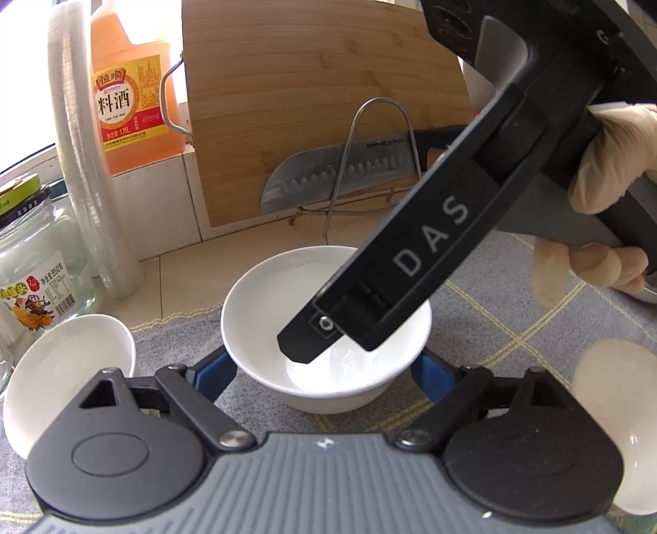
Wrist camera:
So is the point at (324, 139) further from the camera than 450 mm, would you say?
no

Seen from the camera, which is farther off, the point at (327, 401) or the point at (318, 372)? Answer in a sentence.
Comparing how far the point at (327, 401) and the point at (318, 372) are from the camera, the farther is the point at (318, 372).

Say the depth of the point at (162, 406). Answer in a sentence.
The point at (162, 406) has a depth from the camera of 84 mm.

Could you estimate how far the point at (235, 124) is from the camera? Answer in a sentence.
The depth of the point at (235, 124) is 234 mm.

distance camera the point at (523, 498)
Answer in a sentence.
In this image, the depth of the point at (523, 498) is roughly 34 mm.

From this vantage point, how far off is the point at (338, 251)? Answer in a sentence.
From the lens, the point at (338, 251) is about 189 mm away.

